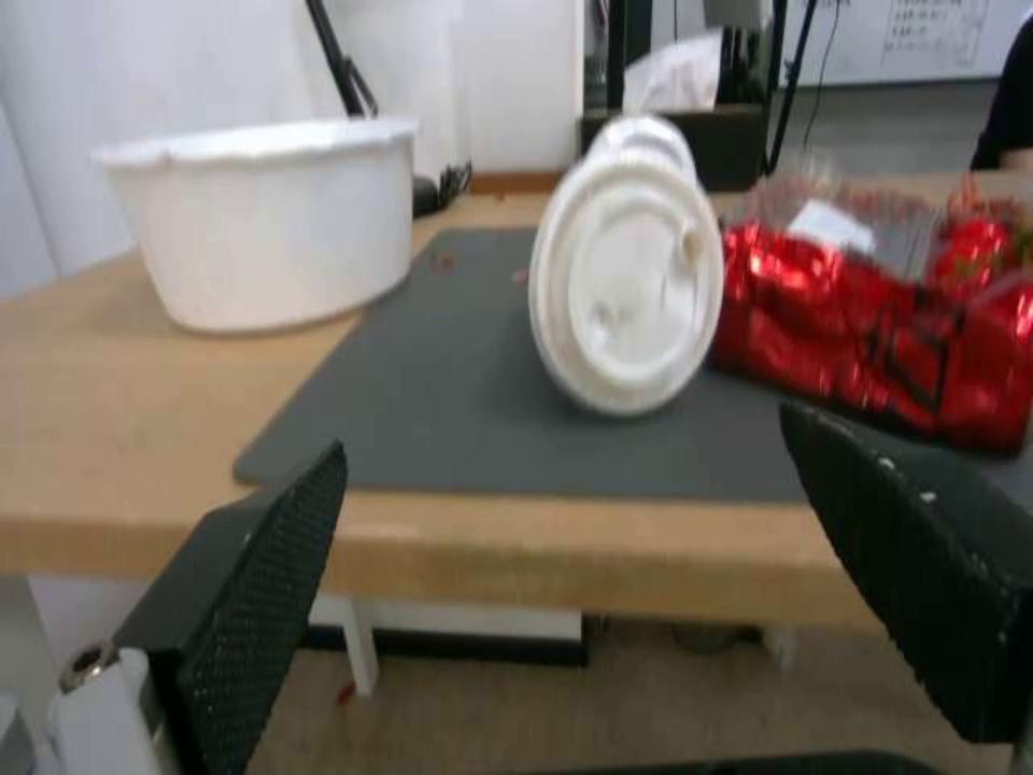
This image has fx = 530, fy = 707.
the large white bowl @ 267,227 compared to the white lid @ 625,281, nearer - the white lid
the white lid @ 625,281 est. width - 8.7 centimetres
